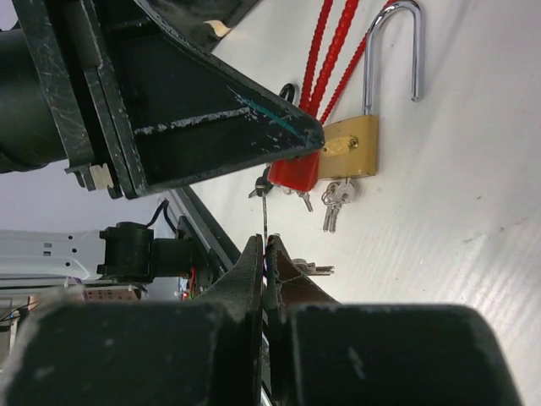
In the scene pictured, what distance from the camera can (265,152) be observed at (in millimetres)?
142

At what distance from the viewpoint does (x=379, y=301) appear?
0.769 ft

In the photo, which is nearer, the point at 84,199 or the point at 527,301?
the point at 527,301

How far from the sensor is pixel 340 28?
137 millimetres

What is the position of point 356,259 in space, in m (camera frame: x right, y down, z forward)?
(0.067, 0.043, 0.256)

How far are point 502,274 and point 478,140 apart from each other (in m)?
0.074

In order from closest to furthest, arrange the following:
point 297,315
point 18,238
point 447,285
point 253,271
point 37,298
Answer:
point 297,315, point 253,271, point 447,285, point 18,238, point 37,298

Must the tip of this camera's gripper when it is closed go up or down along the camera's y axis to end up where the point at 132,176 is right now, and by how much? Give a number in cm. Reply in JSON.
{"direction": "up", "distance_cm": 2.7}

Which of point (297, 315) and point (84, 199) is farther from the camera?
point (84, 199)

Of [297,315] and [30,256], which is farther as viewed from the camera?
[30,256]

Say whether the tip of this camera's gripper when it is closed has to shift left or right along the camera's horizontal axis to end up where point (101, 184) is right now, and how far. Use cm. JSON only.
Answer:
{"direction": "left", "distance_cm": 6.0}

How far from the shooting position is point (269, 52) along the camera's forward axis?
404mm

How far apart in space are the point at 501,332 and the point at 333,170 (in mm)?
150

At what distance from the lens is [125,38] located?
4.90 inches

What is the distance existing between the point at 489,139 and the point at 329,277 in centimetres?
15.6

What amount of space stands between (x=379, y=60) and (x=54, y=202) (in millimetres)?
723

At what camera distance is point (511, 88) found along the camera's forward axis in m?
0.174

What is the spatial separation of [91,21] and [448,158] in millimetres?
195

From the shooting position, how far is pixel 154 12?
11.7 cm

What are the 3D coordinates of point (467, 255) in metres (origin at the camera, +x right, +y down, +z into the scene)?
(0.112, 0.029, 0.186)

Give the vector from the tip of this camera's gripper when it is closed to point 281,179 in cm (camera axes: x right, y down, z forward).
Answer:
(0.7, -2.8, 0.4)

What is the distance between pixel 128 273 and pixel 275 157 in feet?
1.279

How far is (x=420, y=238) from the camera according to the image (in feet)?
0.694

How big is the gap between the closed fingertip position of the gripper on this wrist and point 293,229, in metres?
0.183

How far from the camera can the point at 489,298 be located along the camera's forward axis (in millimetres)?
174

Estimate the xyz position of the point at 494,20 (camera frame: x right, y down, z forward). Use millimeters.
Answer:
(126, -103, 184)

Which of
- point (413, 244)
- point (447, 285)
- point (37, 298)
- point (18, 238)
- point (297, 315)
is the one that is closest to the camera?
point (297, 315)
